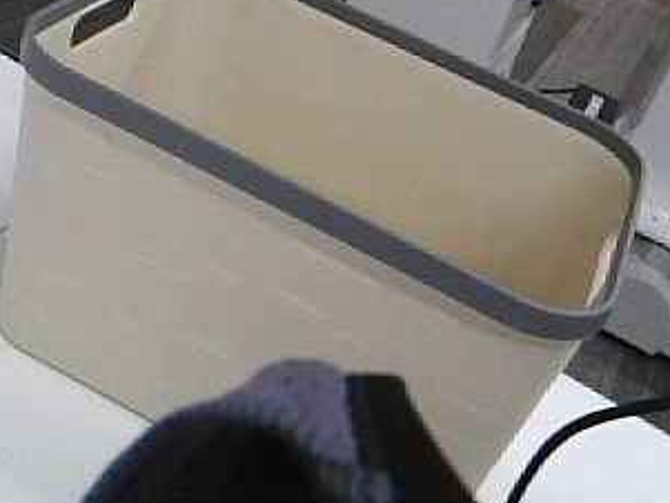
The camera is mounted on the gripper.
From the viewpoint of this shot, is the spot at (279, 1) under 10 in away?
no
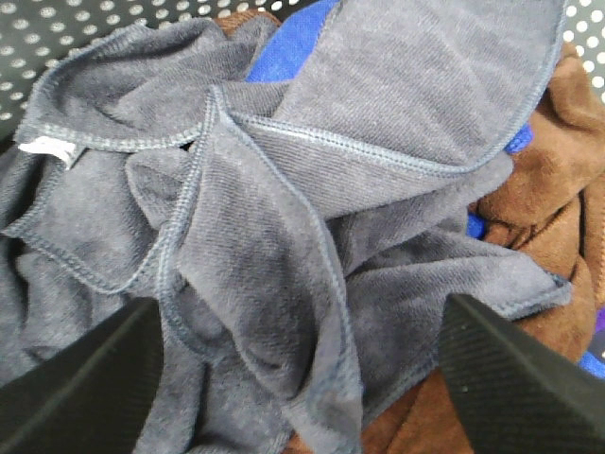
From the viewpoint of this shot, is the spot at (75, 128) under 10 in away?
yes
